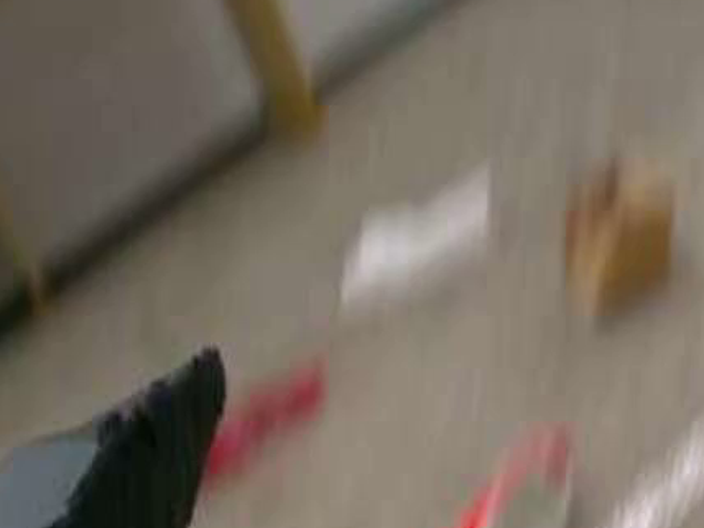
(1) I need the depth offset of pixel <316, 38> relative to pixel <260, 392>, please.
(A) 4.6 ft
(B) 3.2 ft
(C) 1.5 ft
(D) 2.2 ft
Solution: A
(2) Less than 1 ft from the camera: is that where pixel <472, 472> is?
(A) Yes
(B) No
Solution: B
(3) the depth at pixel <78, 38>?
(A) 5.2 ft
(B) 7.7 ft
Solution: B
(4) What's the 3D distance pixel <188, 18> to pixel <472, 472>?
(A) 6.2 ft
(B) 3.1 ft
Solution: A
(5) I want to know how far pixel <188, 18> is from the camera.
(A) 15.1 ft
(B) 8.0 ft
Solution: B
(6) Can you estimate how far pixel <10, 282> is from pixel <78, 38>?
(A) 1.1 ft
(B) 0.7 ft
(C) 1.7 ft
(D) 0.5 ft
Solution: C
